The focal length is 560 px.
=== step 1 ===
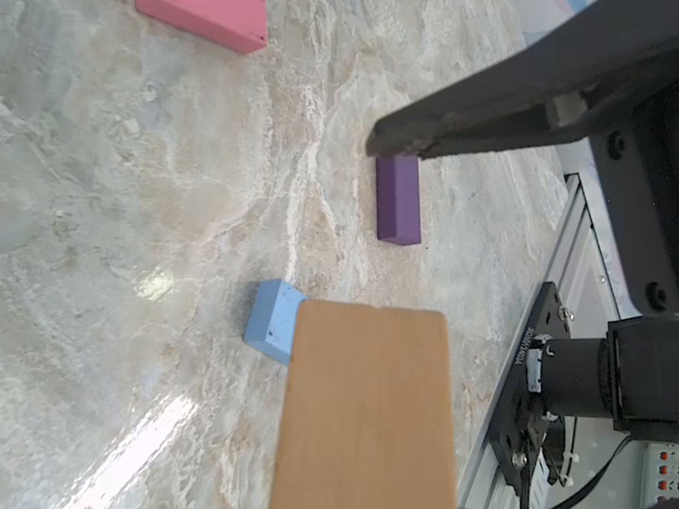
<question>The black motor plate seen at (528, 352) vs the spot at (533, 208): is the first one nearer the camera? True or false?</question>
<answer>True.</answer>
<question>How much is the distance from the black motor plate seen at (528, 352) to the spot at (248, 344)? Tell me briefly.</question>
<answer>Looks like 315mm.</answer>
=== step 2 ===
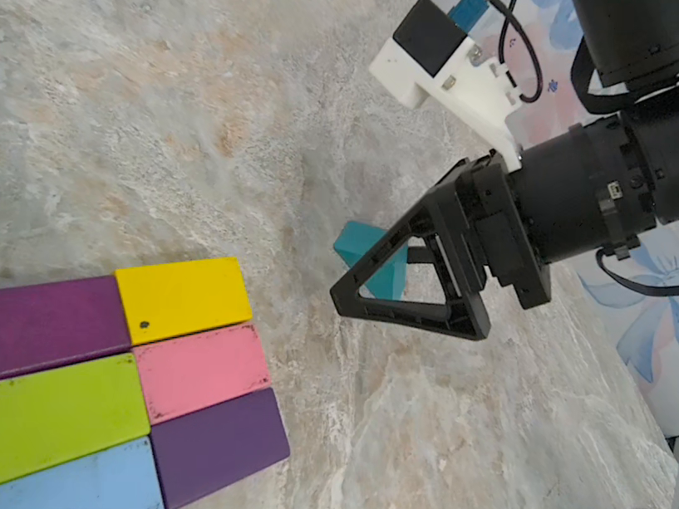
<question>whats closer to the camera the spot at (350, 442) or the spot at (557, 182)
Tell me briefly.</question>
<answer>The spot at (557, 182) is closer to the camera.</answer>
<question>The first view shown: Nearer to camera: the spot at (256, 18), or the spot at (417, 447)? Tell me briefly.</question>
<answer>It's the spot at (417, 447).</answer>
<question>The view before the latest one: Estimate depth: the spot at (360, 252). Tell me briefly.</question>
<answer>Looks like 330mm.</answer>
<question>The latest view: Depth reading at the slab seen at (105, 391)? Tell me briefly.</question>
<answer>Depth: 212mm.</answer>
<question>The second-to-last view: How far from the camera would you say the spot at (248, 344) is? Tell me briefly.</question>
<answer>I'd estimate 256mm.</answer>
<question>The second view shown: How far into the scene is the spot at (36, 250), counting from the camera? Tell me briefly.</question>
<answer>I'd estimate 228mm.</answer>
